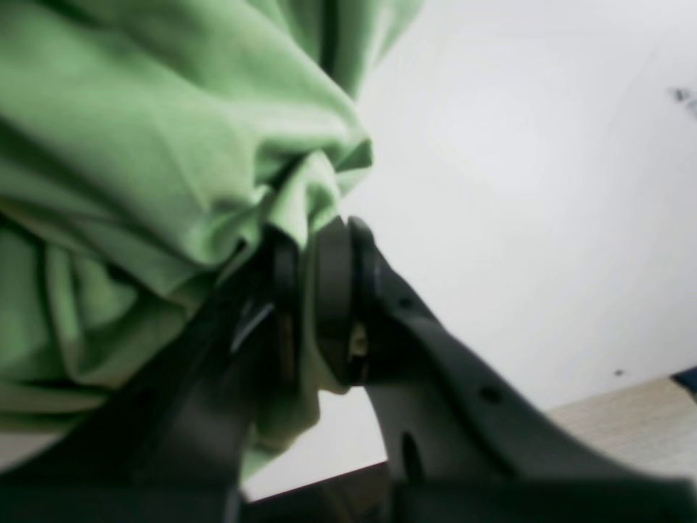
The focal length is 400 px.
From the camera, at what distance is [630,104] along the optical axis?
0.119m

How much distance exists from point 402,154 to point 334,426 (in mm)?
106

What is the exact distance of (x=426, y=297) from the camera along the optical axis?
136 mm

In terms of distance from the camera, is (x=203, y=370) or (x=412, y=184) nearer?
(x=203, y=370)

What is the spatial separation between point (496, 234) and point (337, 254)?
0.062 metres

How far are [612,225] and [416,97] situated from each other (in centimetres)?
7.5

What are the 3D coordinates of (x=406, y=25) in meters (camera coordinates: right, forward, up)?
(0.016, 0.108, 0.064)

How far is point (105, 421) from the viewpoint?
55 millimetres

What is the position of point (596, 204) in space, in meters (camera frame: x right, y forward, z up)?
(0.077, 0.128, 0.018)

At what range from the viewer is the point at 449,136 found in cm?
12.0

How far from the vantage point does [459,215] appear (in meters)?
0.128

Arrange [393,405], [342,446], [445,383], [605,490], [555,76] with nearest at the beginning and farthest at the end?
1. [605,490]
2. [445,383]
3. [393,405]
4. [555,76]
5. [342,446]

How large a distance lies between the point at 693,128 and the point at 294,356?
0.436ft

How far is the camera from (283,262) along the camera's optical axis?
94mm

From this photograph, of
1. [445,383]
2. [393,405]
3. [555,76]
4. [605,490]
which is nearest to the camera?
[605,490]

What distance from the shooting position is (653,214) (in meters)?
0.130

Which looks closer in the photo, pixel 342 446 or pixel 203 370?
pixel 203 370

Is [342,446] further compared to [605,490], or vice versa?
[342,446]

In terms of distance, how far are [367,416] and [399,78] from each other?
120mm

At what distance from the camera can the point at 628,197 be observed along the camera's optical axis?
0.419 feet

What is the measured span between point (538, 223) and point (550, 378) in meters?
0.060

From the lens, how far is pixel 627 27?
0.112 meters

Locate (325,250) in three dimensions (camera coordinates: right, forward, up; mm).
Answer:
(-6, 95, 3)
